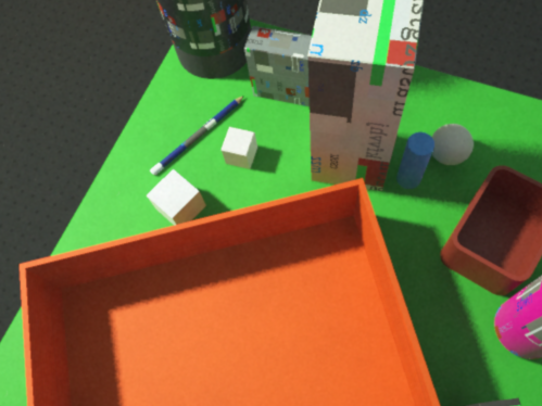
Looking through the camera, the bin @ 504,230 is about 20 inches away.
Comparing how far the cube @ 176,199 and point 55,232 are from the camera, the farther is point 55,232.
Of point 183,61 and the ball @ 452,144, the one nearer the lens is the ball @ 452,144.
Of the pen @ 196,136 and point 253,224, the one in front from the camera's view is point 253,224.
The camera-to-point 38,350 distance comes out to 18 inches.
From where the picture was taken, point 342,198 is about 19 inches away.
